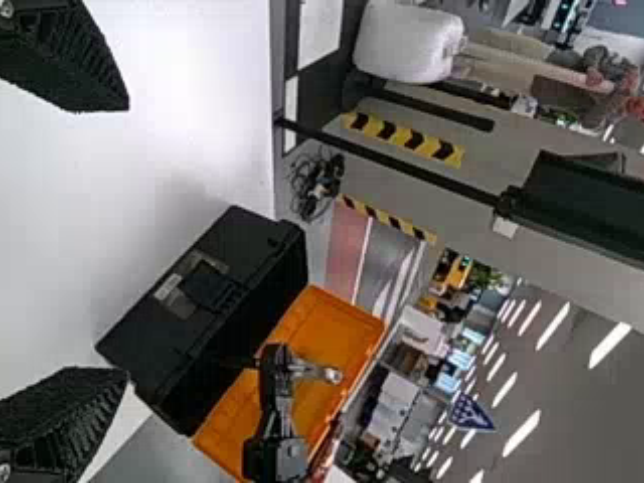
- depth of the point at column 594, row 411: 491 cm
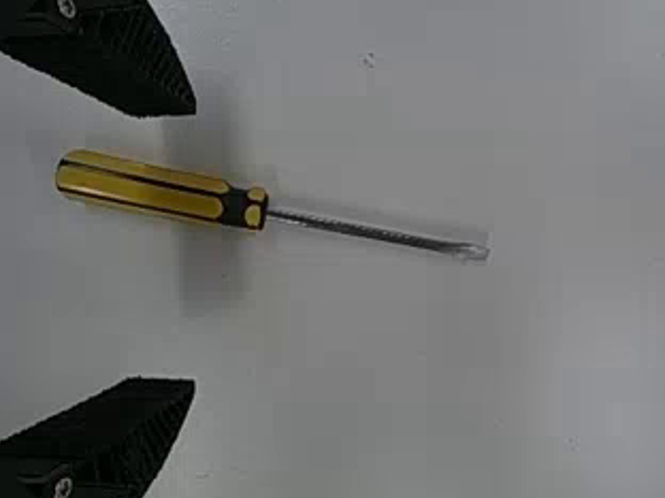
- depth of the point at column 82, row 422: 12 cm
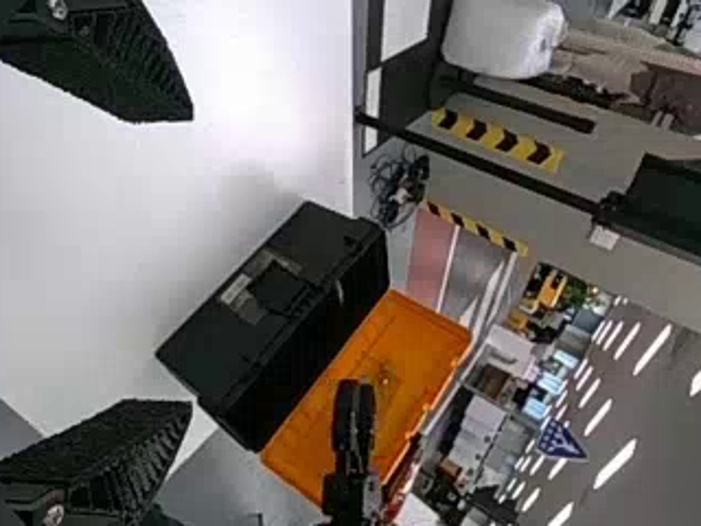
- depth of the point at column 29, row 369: 51 cm
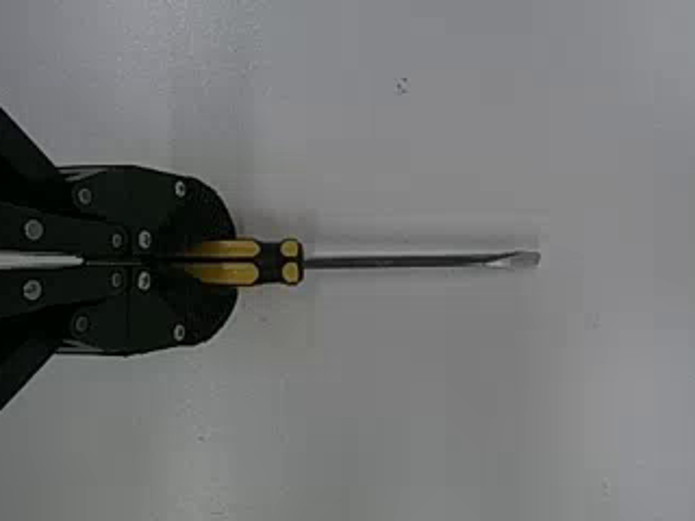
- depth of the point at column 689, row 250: 21 cm
